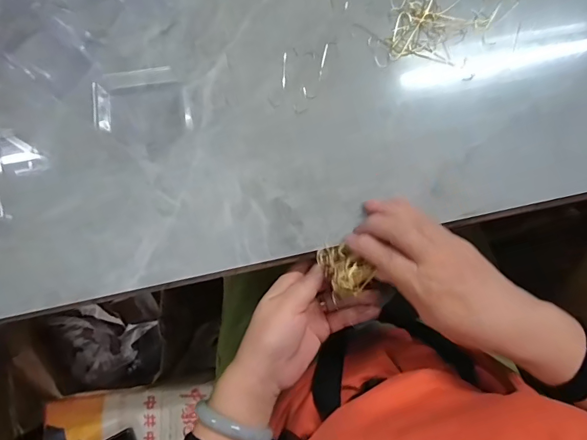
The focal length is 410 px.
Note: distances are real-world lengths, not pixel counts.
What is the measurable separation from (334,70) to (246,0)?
11.7 cm

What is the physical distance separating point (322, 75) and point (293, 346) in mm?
249

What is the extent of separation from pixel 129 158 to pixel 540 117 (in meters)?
0.388

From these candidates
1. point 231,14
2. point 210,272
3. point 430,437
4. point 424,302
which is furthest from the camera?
point 231,14

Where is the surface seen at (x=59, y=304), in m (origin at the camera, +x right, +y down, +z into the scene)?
(-0.203, 0.073, 0.371)

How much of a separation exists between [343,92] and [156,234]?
0.216m

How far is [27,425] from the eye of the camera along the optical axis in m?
0.701

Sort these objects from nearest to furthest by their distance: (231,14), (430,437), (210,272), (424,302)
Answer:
(430,437)
(424,302)
(210,272)
(231,14)

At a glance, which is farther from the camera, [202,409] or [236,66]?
[236,66]

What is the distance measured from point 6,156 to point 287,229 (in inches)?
10.50

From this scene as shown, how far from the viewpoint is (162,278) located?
36.5 centimetres

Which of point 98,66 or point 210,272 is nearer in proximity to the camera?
point 210,272

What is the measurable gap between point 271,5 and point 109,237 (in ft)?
0.888

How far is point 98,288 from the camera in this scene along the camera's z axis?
0.366 meters

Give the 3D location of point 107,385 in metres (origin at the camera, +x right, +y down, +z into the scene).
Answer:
(-0.296, 0.264, 0.681)

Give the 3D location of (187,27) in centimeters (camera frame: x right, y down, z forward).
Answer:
(-10.4, -19.0, 40.4)

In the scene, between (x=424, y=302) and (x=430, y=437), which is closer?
(x=430, y=437)

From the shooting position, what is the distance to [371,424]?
282 mm

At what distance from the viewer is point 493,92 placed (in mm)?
376

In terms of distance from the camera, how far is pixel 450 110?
0.377 m

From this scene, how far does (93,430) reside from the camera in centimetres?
61.1

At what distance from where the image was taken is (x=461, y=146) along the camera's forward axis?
0.371m

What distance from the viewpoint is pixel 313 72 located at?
38.6cm
